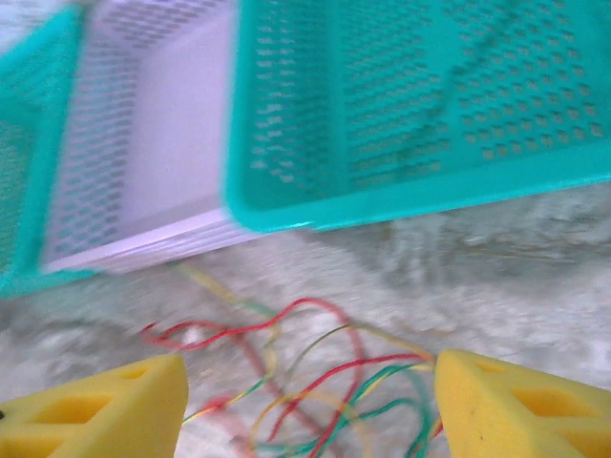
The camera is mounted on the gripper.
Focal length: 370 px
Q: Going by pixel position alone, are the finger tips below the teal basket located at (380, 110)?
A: yes
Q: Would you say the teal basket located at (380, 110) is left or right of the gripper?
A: right
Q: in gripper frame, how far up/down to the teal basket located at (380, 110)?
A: up by 1.2 inches
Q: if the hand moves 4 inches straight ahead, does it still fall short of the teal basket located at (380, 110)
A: yes
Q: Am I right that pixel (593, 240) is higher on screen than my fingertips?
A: yes
